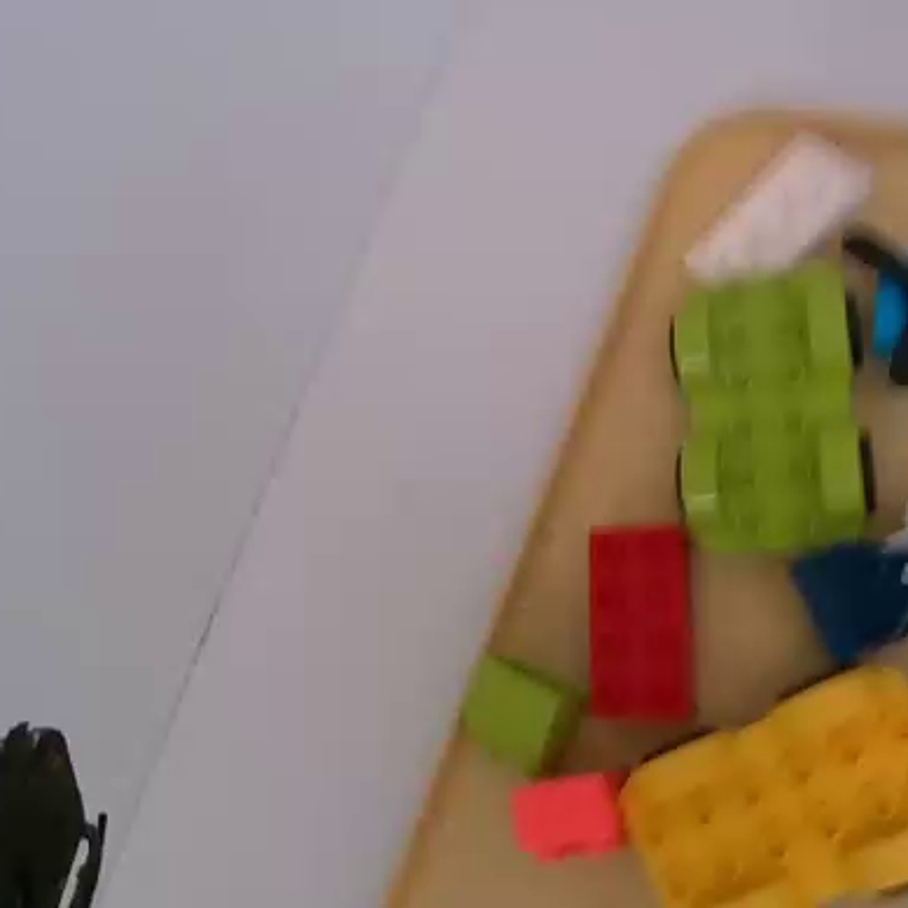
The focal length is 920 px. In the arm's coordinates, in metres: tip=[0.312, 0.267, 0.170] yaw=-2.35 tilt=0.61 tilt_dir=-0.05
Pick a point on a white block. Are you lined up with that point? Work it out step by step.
White block: at (783, 208)
Going straight down, the gripper lands at: (787, 559)
Gap right in the image ≈ -0.001 m
Gap up in the image ≈ 0.101 m
Image right, in the arm's axes = (cos(yaw), sin(yaw)) = (cos(-2.35), sin(-2.35)) = (-0.703, -0.711)
Image up, in the arm's axes = (-sin(yaw), cos(yaw)) = (0.711, -0.703)
Move = gap right × image right + gap up × image up = -0.001 × (-0.703, -0.711) + 0.101 × (0.711, -0.703) = (0.073, -0.070) m
New position = tip + move = (0.312, 0.267) + (0.073, -0.070) = (0.385, 0.197) m
Distance to move = √(0.073² + (-0.070)²) = 0.101 m
Lined up (within 0.02 m)? 0.101 ≥ 0.02, so no
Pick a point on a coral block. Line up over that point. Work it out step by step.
Coral block: at (570, 815)
Going straight down, the gripper lands at: (787, 559)
Gap right in the image ≈ -0.048 m
Gap up in the image ≈ -0.064 m
Image right, in the arm's axes = (cos(yaw), sin(yaw)) = (cos(-2.35), sin(-2.35)) = (-0.703, -0.711)
Image up, in the arm's axes = (-sin(yaw), cos(yaw)) = (0.711, -0.703)
Move = gap right × image right + gap up × image up = -0.048 × (-0.703, -0.711) + (-0.064) × (0.711, -0.703) = (-0.012, 0.079) m
New position = tip + move = (0.312, 0.267) + (-0.012, 0.079) = (0.300, 0.346) m
Distance to move = √((-0.012)² + 0.079²) = 0.080 m
Lined up before moving (within 0.02 m)? 0.080 ≥ 0.02, so no
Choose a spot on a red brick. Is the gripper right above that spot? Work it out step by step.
Red brick: at (640, 622)
Going straight down, the gripper lands at: (787, 559)
Gap right in the image ≈ -0.038 m
Gap up in the image ≈ -0.017 m
Image right, in the arm's axes = (cos(yaw), sin(yaw)) = (cos(-2.35), sin(-2.35)) = (-0.703, -0.711)
Image up, in the arm's axes = (-sin(yaw), cos(yaw)) = (0.711, -0.703)
Move = gap right × image right + gap up × image up = -0.038 × (-0.703, -0.711) + (-0.017) × (0.711, -0.703) = (0.015, 0.039) m
New position = tip + move = (0.312, 0.267) + (0.015, 0.039) = (0.327, 0.306) m
Distance to move = √(0.015² + 0.039²) = 0.042 m
Lined up (within 0.02 m)? 0.042 ≥ 0.02, so no
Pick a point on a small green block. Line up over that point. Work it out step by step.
Small green block: at (519, 713)
Going straight down, the gripper lands at: (787, 559)
Gap right in the image ≈ -0.070 m
Gap up in the image ≈ -0.044 m
Image right, in the arm's axes = (cos(yaw), sin(yaw)) = (cos(-2.35), sin(-2.35)) = (-0.703, -0.711)
Image up, in the arm's axes = (-sin(yaw), cos(yaw)) = (0.711, -0.703)
Move = gap right × image right + gap up × image up = -0.070 × (-0.703, -0.711) + (-0.044) × (0.711, -0.703) = (0.018, 0.081) m
New position = tip + move = (0.312, 0.267) + (0.018, 0.081) = (0.330, 0.348) m
Distance to move = √(0.018² + 0.081²) = 0.083 m
Lined up before moving (within 0.02 m)? 0.083 ≥ 0.02, so no
